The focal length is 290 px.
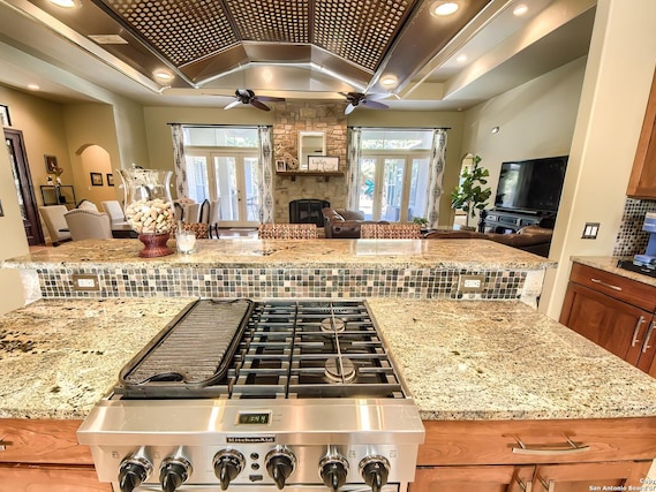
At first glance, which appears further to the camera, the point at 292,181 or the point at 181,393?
the point at 292,181

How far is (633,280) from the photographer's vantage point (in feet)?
5.35

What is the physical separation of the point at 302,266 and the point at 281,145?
5.58 meters

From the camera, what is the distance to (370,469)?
58cm

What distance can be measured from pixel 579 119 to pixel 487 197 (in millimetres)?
3375

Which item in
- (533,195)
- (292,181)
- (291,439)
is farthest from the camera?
(292,181)

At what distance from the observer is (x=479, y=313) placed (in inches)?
42.2

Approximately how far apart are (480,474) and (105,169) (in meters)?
7.44

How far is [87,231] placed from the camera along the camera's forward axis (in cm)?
371

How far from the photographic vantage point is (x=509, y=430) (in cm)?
68

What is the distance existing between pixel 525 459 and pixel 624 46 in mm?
2292

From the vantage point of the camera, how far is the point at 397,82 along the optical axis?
1093mm

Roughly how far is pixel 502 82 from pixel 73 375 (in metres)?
5.88

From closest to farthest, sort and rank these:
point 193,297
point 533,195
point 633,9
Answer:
point 193,297, point 633,9, point 533,195

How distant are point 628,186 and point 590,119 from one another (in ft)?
1.66

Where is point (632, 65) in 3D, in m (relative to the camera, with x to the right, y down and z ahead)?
(1.76, -1.05, 1.73)

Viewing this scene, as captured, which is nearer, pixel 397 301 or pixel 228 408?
pixel 228 408

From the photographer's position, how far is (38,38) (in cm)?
324

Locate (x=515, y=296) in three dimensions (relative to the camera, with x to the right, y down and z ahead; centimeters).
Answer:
(77, 21, 121)

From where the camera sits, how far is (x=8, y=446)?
0.64m

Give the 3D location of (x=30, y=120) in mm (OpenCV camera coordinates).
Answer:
(-5284, -2231, 4924)

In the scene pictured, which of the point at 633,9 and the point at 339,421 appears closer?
the point at 339,421

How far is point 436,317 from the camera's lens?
1032mm
